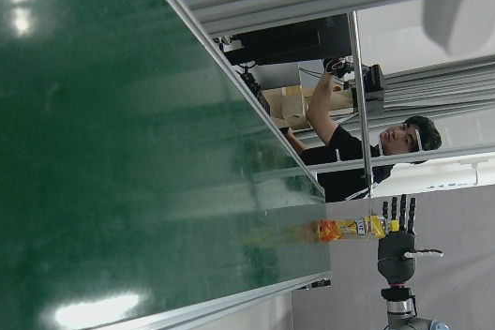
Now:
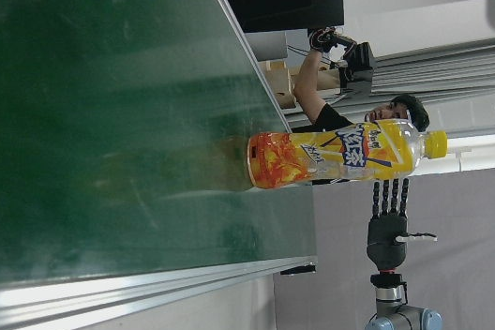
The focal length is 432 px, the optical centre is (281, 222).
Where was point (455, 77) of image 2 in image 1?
[471, 90]
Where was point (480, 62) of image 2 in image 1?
out of view
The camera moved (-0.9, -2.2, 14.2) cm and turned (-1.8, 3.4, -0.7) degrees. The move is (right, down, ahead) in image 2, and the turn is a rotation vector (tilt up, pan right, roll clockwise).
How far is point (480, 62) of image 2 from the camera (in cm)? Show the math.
Match in image 1: out of view, so can't triangulate
Depth by eye ≈ 259.4 cm
